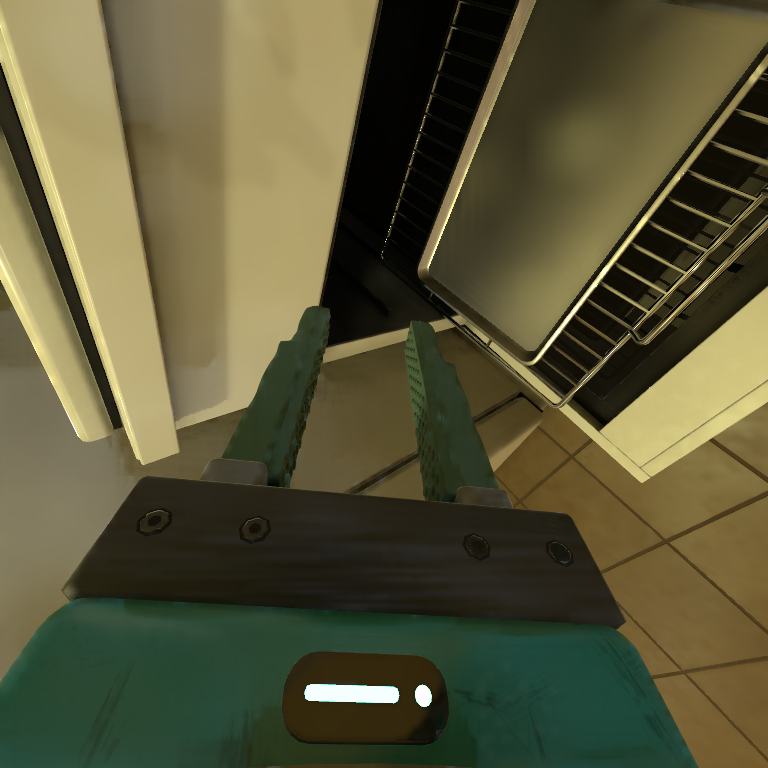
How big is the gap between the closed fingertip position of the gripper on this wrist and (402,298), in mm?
487

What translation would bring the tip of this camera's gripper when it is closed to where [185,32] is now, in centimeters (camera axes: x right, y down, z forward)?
(-9.2, -14.9, 0.5)

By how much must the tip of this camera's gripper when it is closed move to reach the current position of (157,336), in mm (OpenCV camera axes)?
(-150, -7, 72)

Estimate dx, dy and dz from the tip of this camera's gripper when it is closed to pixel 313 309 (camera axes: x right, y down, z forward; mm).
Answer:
(-24, -7, -13)

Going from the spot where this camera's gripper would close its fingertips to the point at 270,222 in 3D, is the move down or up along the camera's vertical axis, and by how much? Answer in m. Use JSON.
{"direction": "up", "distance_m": 0.098}

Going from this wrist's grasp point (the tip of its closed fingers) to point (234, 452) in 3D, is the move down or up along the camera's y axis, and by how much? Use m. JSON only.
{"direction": "down", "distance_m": 0.042}

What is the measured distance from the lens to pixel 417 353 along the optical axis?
0.137 metres

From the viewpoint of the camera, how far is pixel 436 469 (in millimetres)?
91

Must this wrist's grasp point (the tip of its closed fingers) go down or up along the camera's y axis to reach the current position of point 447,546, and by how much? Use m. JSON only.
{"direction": "down", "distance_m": 0.054}

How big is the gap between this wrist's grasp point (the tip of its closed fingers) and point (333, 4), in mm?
198

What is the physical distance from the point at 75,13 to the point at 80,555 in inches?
17.92

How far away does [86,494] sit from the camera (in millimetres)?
411

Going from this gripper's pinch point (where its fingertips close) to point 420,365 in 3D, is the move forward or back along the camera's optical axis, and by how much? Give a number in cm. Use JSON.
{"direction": "back", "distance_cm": 3.7}

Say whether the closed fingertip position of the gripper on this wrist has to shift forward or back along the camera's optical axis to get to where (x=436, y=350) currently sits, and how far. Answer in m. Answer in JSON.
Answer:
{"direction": "back", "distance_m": 0.025}

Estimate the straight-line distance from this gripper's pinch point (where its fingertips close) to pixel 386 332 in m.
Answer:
0.380

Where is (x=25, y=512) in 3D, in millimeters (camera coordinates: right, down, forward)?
(-399, 143, 382)

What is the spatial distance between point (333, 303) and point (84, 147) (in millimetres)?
401

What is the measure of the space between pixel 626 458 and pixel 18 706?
25.14 inches

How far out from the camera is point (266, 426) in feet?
0.288

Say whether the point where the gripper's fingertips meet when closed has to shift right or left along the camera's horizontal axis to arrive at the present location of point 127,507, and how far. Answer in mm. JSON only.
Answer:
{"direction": "left", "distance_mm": 33}
